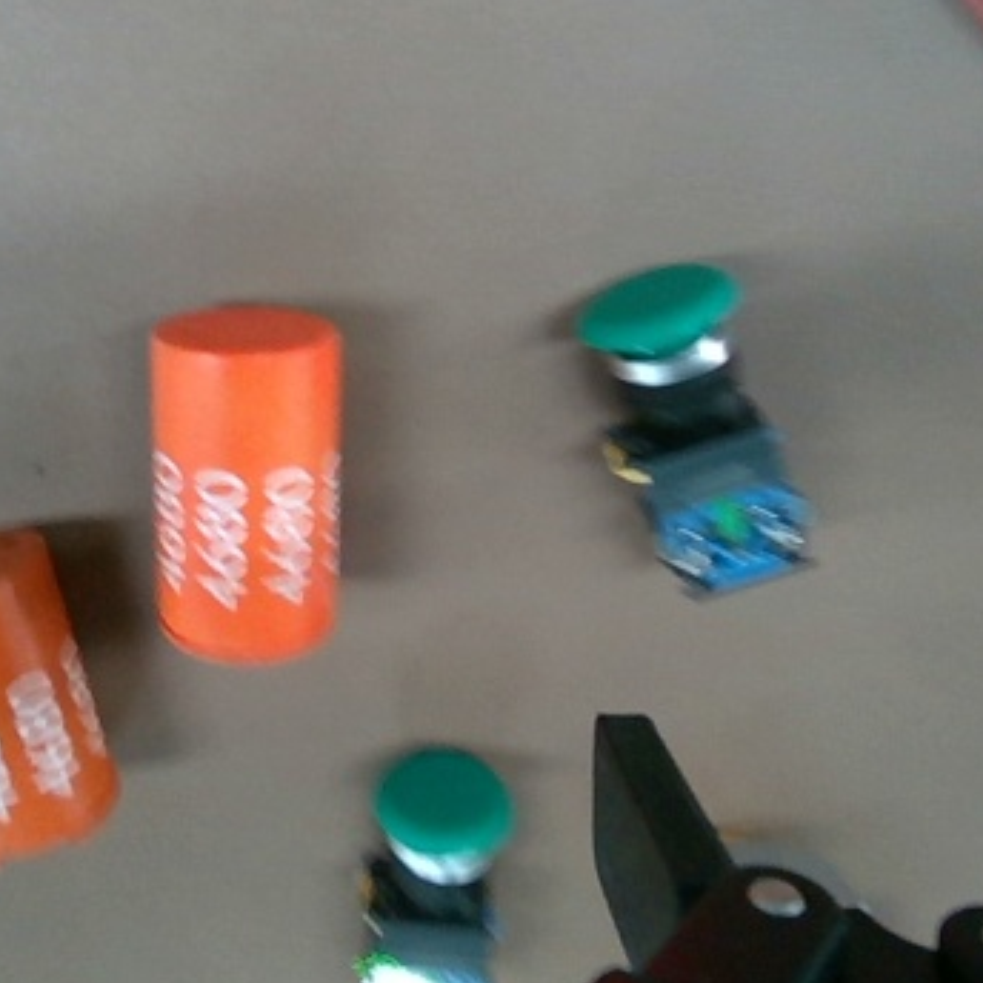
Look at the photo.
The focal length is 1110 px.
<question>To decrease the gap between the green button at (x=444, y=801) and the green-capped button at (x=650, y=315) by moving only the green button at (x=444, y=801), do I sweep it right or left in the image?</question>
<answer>right</answer>
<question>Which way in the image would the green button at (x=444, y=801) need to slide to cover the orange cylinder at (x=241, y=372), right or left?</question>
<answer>left</answer>
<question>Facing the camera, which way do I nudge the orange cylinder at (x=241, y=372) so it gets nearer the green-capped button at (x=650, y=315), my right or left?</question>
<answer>left</answer>
